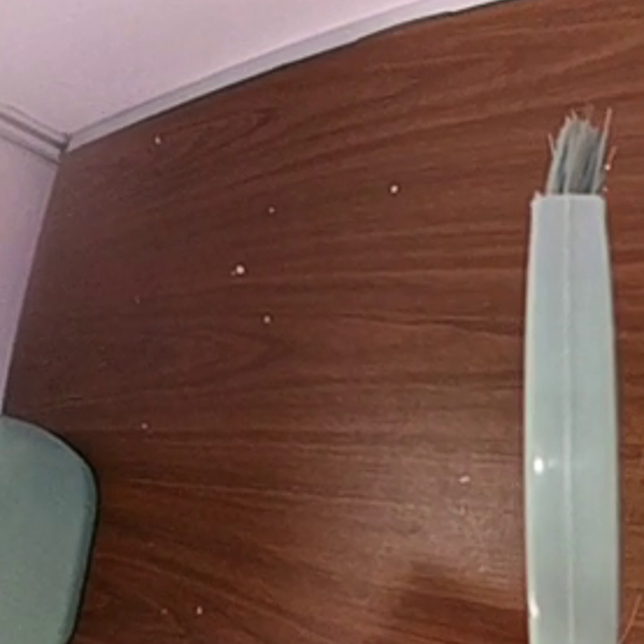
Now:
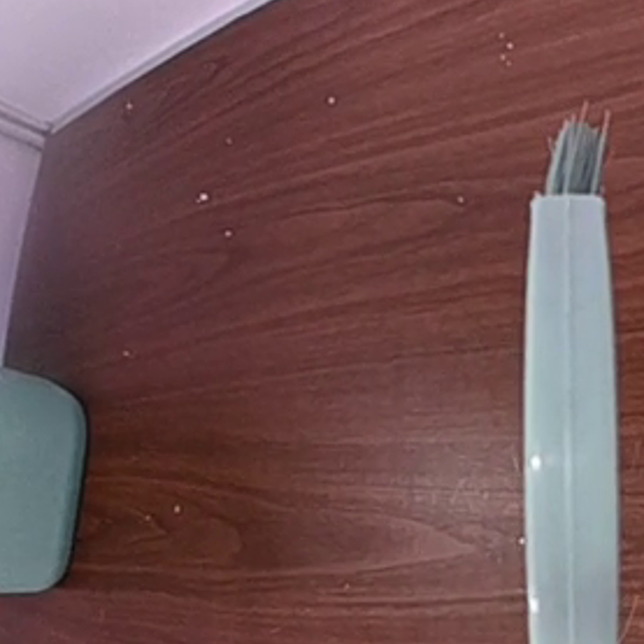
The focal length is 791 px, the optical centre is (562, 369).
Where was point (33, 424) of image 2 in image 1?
[41, 493]
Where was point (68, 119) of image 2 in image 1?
[89, 137]
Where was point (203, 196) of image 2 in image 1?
[239, 268]
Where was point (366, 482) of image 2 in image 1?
[418, 631]
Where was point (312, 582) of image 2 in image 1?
out of view
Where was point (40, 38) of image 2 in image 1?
[65, 53]
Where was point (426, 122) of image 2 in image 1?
[505, 240]
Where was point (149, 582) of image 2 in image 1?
out of view
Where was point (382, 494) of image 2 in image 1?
out of view
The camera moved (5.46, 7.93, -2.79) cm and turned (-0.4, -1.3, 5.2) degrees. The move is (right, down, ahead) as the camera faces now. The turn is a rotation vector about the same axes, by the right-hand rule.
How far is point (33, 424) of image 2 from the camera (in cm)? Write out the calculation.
Same point in image 1: (41, 493)
Lens distortion: too large to triangulate
Depth ≈ 52.9 cm
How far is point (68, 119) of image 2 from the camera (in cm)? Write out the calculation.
Same point in image 1: (89, 137)
Lens distortion: too large to triangulate
Depth ≈ 73.6 cm
